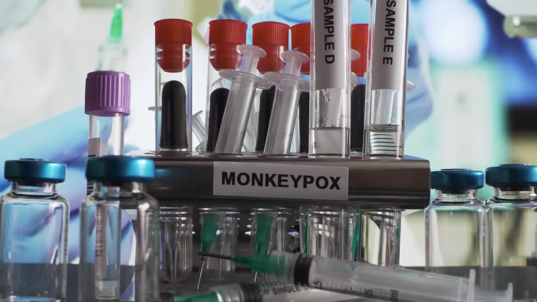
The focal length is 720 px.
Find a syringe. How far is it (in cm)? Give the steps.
Location: (240, 100)
Edge pixels: (226, 153), (253, 45)
Apparent size = √((253 - 226)² + (153 - 45)²) = 111 px
True size ≈ 4.1 cm
Distance from the camera = focal length × true size / apparent size = 720 × 4.1 / 111 = 26.6 cm
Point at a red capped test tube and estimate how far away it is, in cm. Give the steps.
Location: (219, 61)
Edge pixels: (208, 151), (230, 20)
Apparent size = √((230 - 208)² + (151 - 20)²) = 133 px
True size ≈ 5.1 cm
Distance from the camera = focal length × true size / apparent size = 720 × 5.1 / 133 = 27.6 cm
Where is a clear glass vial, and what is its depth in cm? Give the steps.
Location: (454, 222)
Edge pixels: (450, 274), (458, 168)
Apparent size = √((458 - 450)² + (274 - 168)²) = 106 px
True size ≈ 4.1 cm
Distance from the camera = focal length × true size / apparent size = 720 × 4.1 / 106 = 27.8 cm
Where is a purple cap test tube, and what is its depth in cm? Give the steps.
Location: (107, 112)
Edge pixels: (88, 189), (109, 72)
Apparent size = √((109 - 88)² + (189 - 72)²) = 119 px
True size ≈ 4.4 cm
Distance from the camera = focal length × true size / apparent size = 720 × 4.4 / 119 = 26.6 cm
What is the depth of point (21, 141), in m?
0.366
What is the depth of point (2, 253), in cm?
25.5
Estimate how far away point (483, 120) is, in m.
0.370
